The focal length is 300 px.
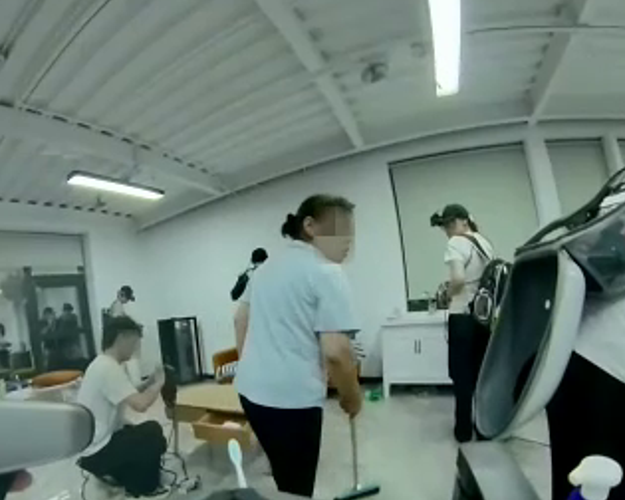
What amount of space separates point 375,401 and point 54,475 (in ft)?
9.690

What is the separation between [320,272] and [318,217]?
22.3cm

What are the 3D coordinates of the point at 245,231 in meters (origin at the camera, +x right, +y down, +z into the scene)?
(-0.911, -0.282, 4.165)

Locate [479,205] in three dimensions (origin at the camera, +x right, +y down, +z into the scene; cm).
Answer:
(186.1, -56.2, 342.9)

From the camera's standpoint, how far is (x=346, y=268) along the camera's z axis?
374.9 cm

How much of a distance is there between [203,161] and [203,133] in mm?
602

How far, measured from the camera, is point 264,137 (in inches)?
134.09

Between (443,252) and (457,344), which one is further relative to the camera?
(443,252)

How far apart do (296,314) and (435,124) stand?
323.6 centimetres

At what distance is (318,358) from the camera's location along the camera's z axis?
869mm

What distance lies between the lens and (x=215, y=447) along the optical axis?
1848 mm

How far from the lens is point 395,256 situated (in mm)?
3614

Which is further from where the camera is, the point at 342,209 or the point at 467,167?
the point at 467,167

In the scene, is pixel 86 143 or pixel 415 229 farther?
pixel 415 229

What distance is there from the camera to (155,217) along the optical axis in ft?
14.988

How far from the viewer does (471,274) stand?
188.7 cm

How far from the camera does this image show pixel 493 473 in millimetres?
181

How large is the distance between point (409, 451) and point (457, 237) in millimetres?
1434

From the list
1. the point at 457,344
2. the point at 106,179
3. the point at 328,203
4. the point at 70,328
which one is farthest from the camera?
the point at 70,328

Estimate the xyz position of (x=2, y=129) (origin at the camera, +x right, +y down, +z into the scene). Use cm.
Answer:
(-215.2, -111.0, 155.0)

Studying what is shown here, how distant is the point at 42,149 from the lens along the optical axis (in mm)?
2262

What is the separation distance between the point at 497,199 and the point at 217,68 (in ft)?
9.989

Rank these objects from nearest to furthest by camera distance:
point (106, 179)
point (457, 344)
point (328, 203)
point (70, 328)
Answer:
point (328, 203), point (457, 344), point (106, 179), point (70, 328)
